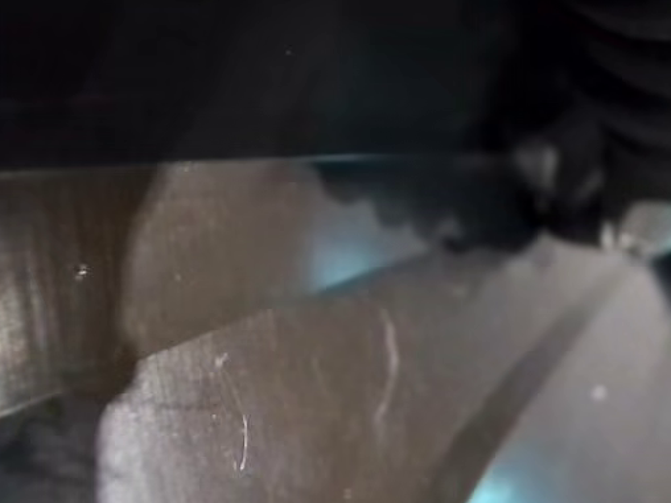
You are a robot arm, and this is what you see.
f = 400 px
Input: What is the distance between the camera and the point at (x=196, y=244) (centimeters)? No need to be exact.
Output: 11 cm.
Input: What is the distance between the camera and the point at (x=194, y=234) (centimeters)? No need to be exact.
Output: 12 cm.
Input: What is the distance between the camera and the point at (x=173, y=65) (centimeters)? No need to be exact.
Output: 9 cm.
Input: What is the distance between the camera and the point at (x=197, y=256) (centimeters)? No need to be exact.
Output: 11 cm.
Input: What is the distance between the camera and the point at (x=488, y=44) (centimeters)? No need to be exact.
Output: 14 cm.
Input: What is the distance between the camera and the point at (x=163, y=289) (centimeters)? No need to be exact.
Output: 11 cm.
